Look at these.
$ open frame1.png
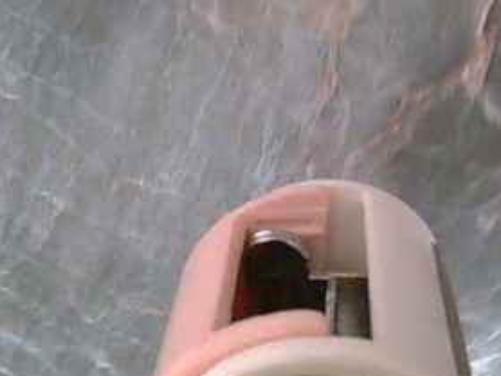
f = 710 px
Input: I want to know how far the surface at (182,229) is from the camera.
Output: 155 mm
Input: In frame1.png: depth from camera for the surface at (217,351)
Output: 64 mm
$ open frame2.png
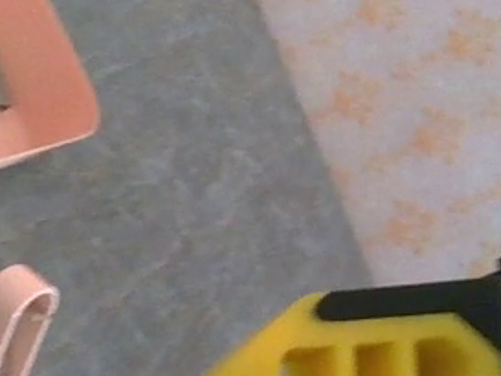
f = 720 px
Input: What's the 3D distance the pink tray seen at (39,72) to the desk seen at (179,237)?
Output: 139 mm
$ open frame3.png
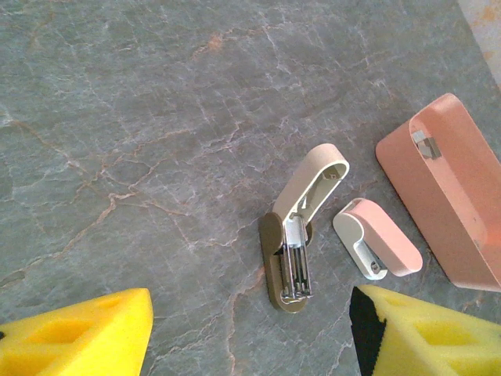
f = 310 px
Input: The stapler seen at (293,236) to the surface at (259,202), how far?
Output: 36 mm
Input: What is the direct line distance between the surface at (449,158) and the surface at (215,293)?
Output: 328 mm
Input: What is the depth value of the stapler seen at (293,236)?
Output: 203 mm
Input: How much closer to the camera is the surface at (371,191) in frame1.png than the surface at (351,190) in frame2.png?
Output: 680 mm
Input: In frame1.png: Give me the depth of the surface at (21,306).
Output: 187 mm
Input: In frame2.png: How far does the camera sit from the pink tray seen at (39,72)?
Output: 354 mm
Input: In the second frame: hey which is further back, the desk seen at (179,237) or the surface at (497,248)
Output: the surface at (497,248)
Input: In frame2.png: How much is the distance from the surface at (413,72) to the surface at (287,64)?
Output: 136 mm
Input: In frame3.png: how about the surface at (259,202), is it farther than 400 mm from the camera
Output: no
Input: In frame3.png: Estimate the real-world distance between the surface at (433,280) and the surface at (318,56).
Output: 246 mm
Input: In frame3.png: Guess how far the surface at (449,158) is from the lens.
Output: 363 mm
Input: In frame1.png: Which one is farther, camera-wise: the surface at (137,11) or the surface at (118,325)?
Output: the surface at (118,325)
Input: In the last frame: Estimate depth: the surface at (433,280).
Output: 291 mm
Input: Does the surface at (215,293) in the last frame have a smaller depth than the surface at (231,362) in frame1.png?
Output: no
